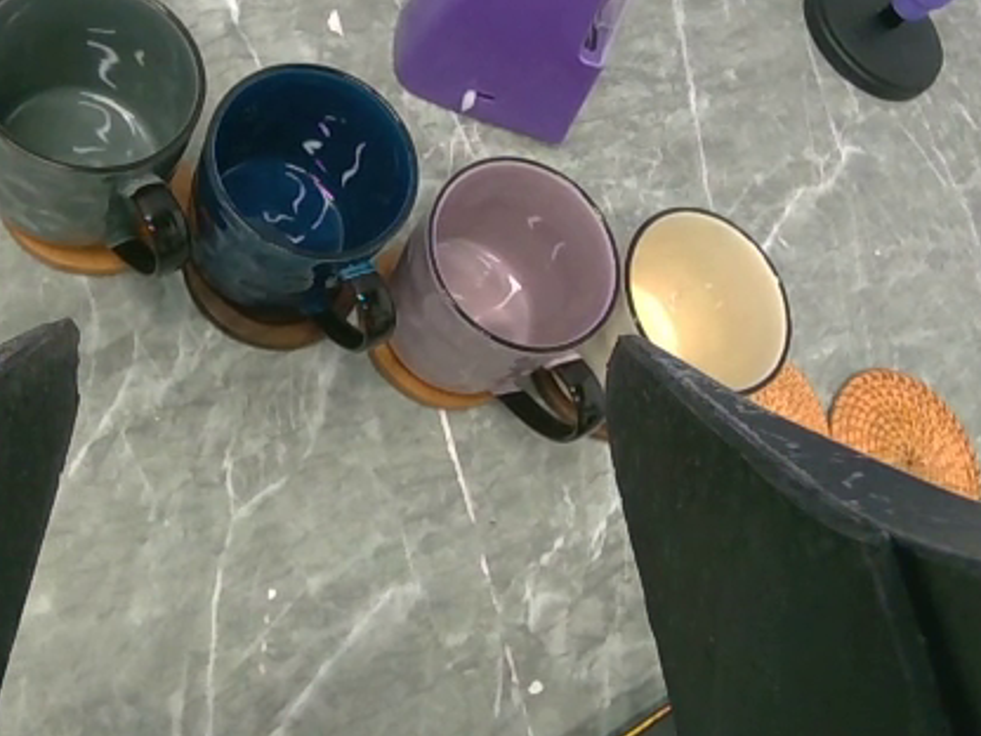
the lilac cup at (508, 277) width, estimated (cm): 8.8
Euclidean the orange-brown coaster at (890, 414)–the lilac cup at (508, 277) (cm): 26.3
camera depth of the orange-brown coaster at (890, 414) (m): 0.538
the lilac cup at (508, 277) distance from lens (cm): 45.7
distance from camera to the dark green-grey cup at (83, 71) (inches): 16.2
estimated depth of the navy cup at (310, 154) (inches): 17.0
